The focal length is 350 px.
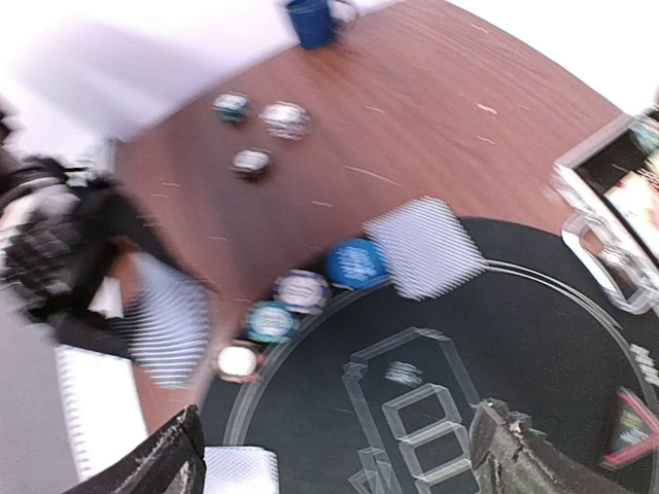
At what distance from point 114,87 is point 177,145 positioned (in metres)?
0.213

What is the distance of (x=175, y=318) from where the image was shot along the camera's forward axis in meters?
0.169

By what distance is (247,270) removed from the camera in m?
0.360

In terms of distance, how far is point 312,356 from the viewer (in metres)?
0.298

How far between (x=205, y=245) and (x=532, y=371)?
1.190 feet

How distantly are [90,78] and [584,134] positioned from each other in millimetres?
787

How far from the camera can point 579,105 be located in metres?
0.358

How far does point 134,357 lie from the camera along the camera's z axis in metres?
0.173

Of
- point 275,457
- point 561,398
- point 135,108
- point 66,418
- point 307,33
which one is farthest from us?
point 135,108

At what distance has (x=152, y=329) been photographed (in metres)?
0.178

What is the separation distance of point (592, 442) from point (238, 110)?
57.1 centimetres

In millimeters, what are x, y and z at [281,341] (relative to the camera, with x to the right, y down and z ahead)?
(-49, 89, 310)

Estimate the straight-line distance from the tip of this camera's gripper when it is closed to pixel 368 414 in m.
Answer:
0.193

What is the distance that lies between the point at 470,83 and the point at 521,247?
9.84 inches

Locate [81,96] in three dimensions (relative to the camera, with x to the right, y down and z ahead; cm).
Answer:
(-47.7, -27.9, 49.8)

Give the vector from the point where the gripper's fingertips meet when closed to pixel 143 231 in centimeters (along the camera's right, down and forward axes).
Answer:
(-11.0, -6.2, 8.5)

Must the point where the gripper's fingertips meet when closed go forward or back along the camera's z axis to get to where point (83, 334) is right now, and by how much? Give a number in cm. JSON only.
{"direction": "forward", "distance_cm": 6.5}

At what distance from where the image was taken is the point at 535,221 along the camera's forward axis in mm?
305

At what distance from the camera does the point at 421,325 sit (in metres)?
0.287

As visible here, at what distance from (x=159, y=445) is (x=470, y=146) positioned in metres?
0.390

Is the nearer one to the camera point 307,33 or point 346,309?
point 346,309

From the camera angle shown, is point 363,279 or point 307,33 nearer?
point 363,279

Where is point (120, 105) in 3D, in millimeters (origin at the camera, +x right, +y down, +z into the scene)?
(-415, -269, 555)

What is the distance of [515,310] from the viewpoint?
0.271 m

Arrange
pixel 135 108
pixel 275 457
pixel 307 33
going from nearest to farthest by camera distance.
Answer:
pixel 275 457
pixel 307 33
pixel 135 108

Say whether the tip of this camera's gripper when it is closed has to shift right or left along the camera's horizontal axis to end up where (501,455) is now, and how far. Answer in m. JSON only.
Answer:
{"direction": "right", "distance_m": 0.041}

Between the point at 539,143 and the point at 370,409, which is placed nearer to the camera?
the point at 370,409
